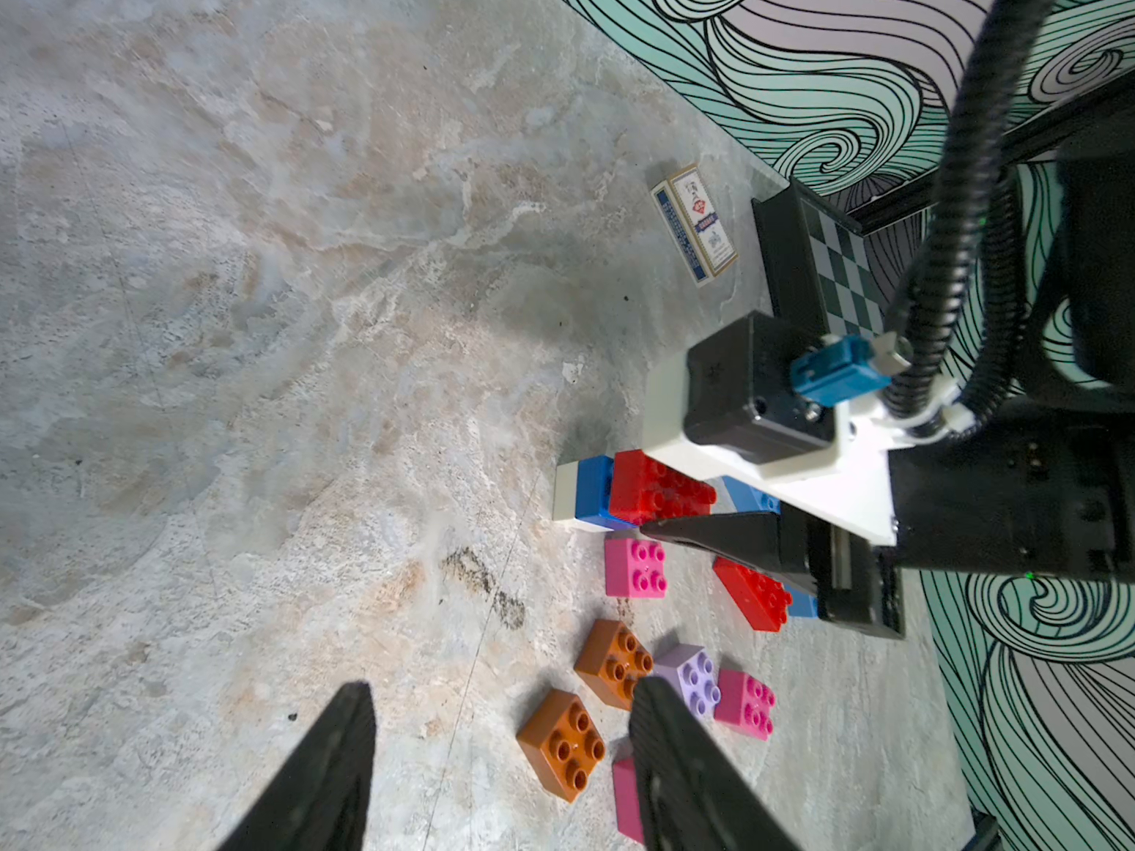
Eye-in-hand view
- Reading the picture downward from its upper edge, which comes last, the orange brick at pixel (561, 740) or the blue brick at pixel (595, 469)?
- The orange brick
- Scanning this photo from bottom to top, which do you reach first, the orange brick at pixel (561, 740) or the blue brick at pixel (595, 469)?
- The orange brick
